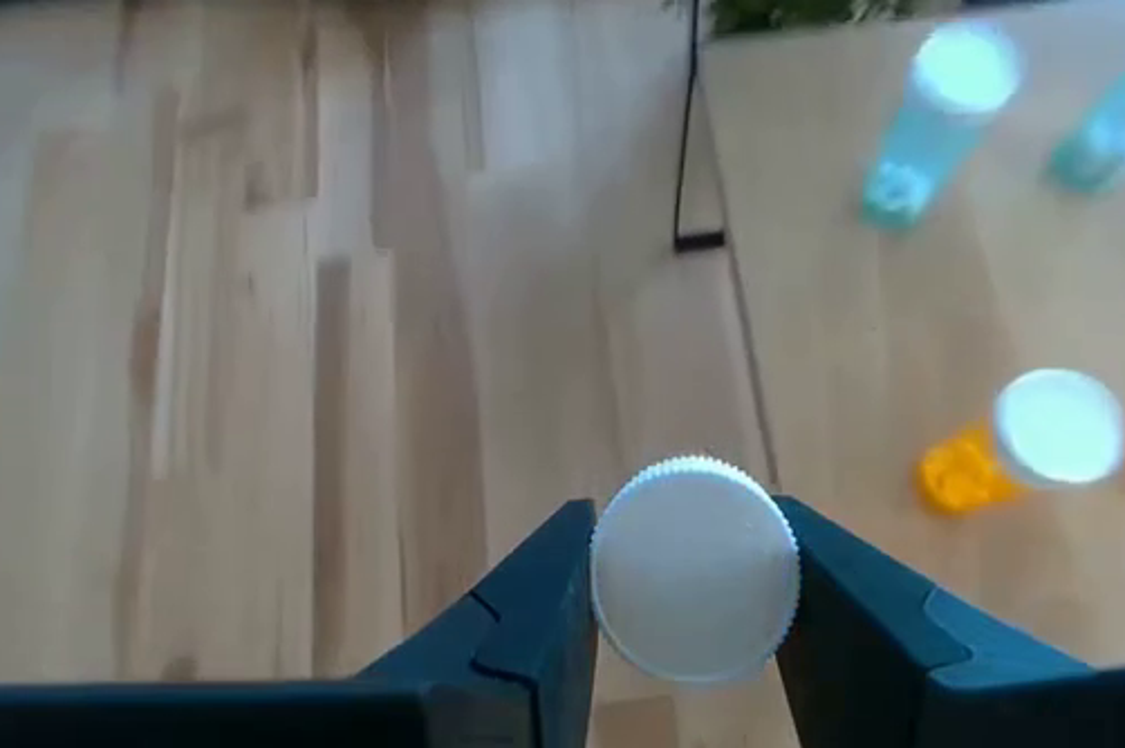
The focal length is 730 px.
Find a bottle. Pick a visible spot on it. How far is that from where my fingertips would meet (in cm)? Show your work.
Where the fingertips would meet: at (687, 526), depth ~ 10.9 cm
Bottle: at (1047, 444), depth ~ 15.4 cm
Ahead = object depth - fingertip depth = 15.4 - 10.9 = 4.5 cm
Right of the fingertips ~ 8.1 cm
Down from the fingertips ~ -1.0 cm
Distance = sqrt(ahead**2 + right**2 + down**2) = sqrt(4.5**2 + 8.1**2 + (-1.0)**2) = 9.3 cm
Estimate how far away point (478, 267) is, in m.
0.411
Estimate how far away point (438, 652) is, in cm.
6.2
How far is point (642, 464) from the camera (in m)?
0.374
